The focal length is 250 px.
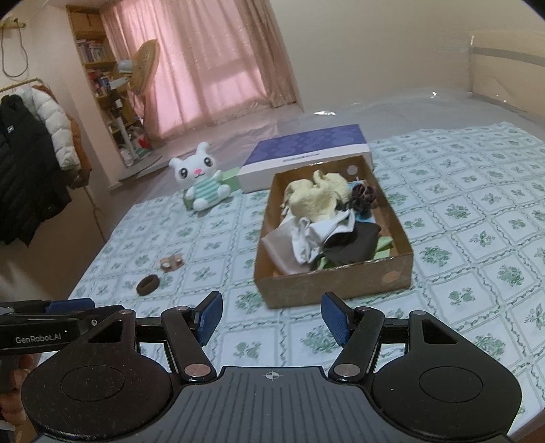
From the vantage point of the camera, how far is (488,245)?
11.82 inches

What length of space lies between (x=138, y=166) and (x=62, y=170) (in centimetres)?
80.1

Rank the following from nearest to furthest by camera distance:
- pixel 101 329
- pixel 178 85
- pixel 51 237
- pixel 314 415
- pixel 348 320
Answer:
pixel 314 415 → pixel 101 329 → pixel 348 320 → pixel 51 237 → pixel 178 85

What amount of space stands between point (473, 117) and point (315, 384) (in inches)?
47.59

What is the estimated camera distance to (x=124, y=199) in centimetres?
164.5

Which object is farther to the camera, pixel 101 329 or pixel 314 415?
pixel 101 329

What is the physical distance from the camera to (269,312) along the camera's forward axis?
1.177 feet

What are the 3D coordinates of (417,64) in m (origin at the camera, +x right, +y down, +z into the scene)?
(0.872, -1.023, 1.079)

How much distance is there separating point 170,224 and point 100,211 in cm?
125.7

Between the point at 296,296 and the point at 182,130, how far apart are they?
7.236 ft

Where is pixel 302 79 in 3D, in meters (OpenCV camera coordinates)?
(0.172, -0.865, 1.210)

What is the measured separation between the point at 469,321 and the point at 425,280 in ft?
0.302

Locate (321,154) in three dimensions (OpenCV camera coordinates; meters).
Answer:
(0.126, -0.203, 0.608)

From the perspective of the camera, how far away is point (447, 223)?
372 millimetres

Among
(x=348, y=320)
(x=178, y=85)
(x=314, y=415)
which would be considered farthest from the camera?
(x=178, y=85)

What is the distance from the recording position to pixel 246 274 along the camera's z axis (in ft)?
1.432

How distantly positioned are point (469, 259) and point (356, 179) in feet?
1.053

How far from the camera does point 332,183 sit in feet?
1.594

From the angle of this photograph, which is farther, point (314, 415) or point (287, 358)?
point (287, 358)

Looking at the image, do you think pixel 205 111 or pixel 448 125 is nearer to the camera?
pixel 448 125

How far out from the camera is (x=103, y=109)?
151.2 cm

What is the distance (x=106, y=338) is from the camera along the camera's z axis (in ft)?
0.225

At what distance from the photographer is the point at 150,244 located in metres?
0.622
